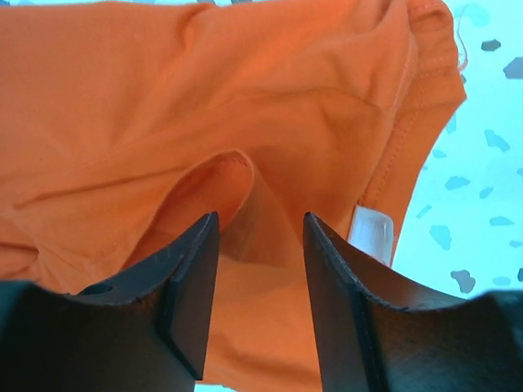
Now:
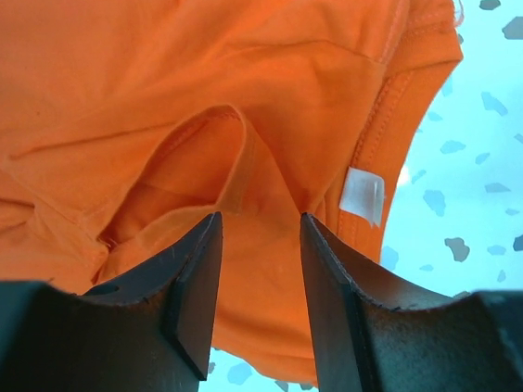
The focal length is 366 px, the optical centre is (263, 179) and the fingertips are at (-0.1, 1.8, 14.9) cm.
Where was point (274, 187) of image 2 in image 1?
[283, 231]
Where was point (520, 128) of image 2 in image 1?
[522, 163]
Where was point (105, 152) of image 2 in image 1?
[112, 199]
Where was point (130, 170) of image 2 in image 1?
[138, 216]
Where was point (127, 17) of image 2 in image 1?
[132, 63]
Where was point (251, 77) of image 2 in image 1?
[259, 123]
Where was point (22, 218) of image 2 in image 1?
[25, 263]
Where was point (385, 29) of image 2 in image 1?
[395, 80]
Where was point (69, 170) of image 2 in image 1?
[75, 217]
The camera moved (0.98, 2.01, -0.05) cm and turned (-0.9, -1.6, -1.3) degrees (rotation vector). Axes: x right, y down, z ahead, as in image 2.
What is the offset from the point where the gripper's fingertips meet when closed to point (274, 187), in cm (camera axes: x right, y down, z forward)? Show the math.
In image 1: (283, 231)
Lens distortion: small
Corrected for the turn = (283, 231) rotated by (0.9, 1.6, 1.3) degrees = (292, 226)
Disparity in y = 226 - 187 = 39 px
Pixels from centre = 226 - 179 = 47 px
Depth = (focal length × move down - pixels from centre × move ahead) / disparity = (366 × 2.01 - 47 × (-0.05)) / 39 = (735.66 - (-2.35)) / 39 = 738.01 / 39 = 18.9 cm
Right of the camera = (x - centre x) × depth / focal length = (274 - 263) × 18.9 / 366 = 0.6 cm
Down from the camera = (y - centre y) × depth / focal length = (187 - 179) × 18.9 / 366 = 0.4 cm
Offset = (right, down, depth) - fingertips = (0.6, 0.4, 18.9) - (-0.1, 1.8, 14.9) = (0.7, -1.4, 4.0) cm
Would closing now pinch that exact spot? no
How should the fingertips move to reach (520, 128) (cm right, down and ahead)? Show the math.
In image 1: (522, 163)
Lens distortion: small
Corrected for the turn = (522, 163) rotated by (0.9, 1.6, 1.3) degrees = (538, 163)
Disparity in y = 163 - 128 = 35 px
Pixels from centre = 163 - 179 = -16 px
Depth = (focal length × move down - pixels from centre × move ahead) / disparity = (366 × 2.01 - (-16) × (-0.05)) / 35 = (735.66 - 0.8) / 35 = 734.86 / 35 = 21.0 cm
Right of the camera ≈ 15.0 cm
Down from the camera ≈ -3.0 cm
Offset = (right, down, depth) - fingertips = (15.0, -3.0, 21.0) - (-0.1, 1.8, 14.9) = (15.1, -4.8, 6.1) cm
Would closing now pinch that exact spot? no
